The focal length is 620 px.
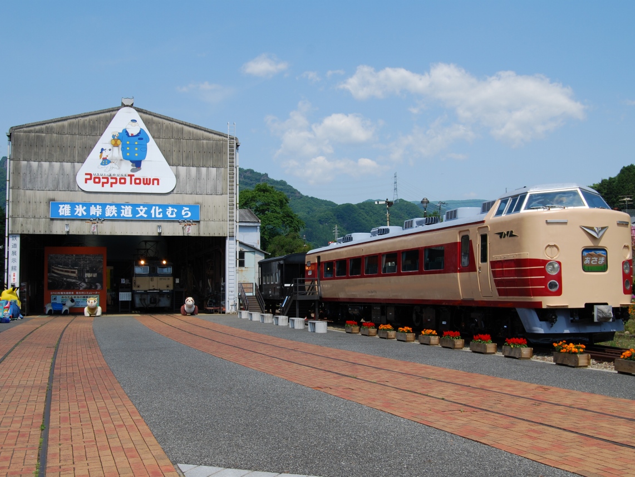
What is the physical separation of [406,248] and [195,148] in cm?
1931

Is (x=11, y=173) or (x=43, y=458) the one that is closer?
(x=43, y=458)

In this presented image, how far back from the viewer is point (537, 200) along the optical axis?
1356 centimetres

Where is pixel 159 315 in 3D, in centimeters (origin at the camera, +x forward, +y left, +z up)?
(3530, 893, -433)

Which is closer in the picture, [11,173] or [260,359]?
[260,359]

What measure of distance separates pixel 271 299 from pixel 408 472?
28726 mm

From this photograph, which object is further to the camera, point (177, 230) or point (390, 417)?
point (177, 230)

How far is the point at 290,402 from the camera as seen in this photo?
817cm

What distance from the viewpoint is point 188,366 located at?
11.8 m

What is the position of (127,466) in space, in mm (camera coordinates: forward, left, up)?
(5344, 1627, -1949)

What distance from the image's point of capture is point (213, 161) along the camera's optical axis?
1367 inches

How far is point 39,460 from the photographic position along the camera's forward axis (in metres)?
5.57

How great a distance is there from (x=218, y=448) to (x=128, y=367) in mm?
6533

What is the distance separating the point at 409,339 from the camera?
1694cm

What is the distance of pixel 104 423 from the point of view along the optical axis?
703 centimetres

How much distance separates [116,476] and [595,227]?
11.2 metres

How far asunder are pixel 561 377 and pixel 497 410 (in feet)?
10.4

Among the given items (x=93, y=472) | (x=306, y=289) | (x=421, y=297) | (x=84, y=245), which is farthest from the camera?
(x=84, y=245)

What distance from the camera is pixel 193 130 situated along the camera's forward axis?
34586mm

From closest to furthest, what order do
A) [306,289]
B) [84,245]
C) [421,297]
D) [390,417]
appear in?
[390,417], [421,297], [306,289], [84,245]

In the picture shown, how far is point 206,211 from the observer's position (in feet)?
113

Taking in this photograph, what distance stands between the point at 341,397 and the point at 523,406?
2.36 metres

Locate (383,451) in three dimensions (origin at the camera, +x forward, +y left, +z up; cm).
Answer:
(578, -62, -198)
